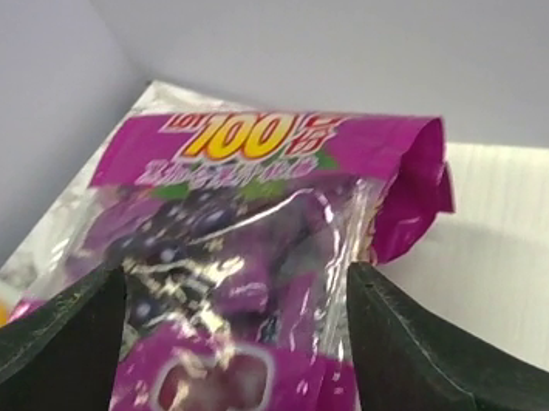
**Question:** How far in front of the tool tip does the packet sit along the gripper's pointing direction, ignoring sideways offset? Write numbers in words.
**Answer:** six centimetres

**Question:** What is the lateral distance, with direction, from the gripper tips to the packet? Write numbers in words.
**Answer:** one centimetre to the left

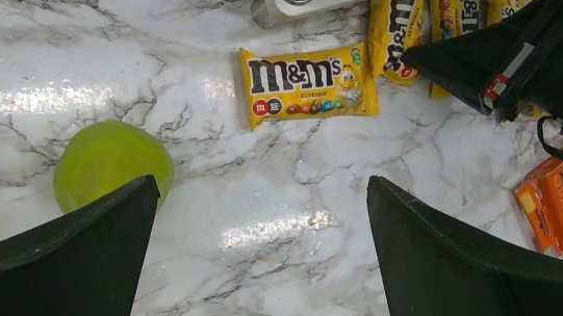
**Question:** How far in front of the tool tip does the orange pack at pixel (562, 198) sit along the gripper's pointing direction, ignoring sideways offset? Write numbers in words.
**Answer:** fourteen centimetres

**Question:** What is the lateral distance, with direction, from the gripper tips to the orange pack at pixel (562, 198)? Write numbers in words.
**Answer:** thirty-one centimetres to the right

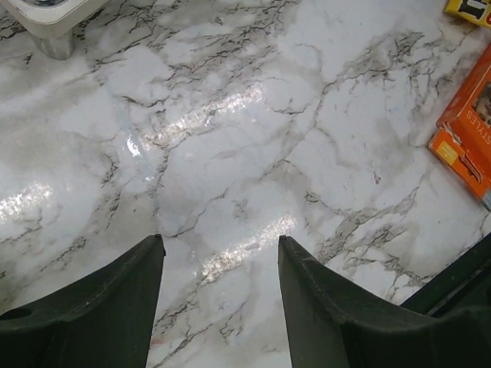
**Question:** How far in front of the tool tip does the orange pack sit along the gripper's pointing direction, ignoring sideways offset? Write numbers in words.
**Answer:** eighteen centimetres

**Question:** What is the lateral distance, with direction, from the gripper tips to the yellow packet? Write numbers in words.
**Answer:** twenty-three centimetres to the right

